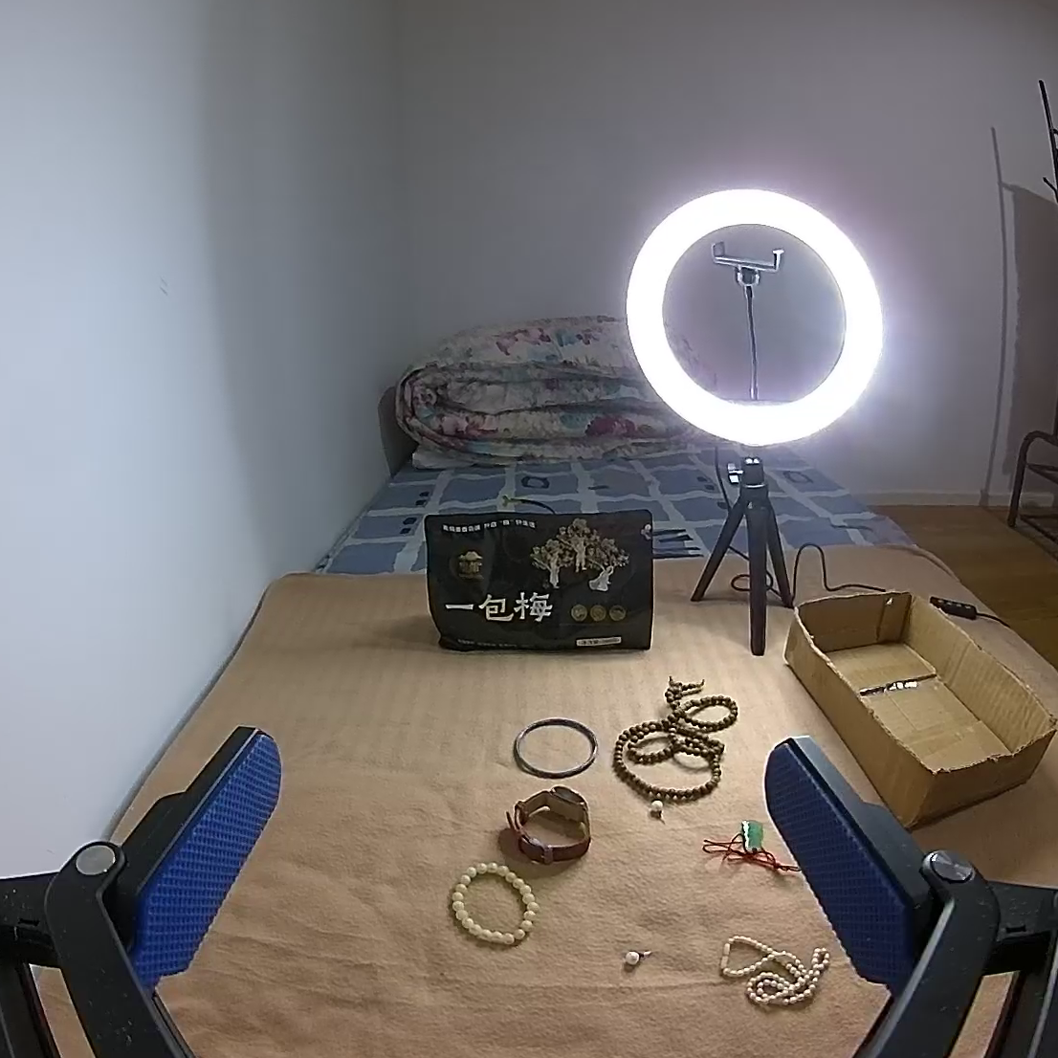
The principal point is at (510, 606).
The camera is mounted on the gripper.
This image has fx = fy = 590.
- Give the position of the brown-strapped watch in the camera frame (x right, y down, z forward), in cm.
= (2.8, 19.0, 41.3)
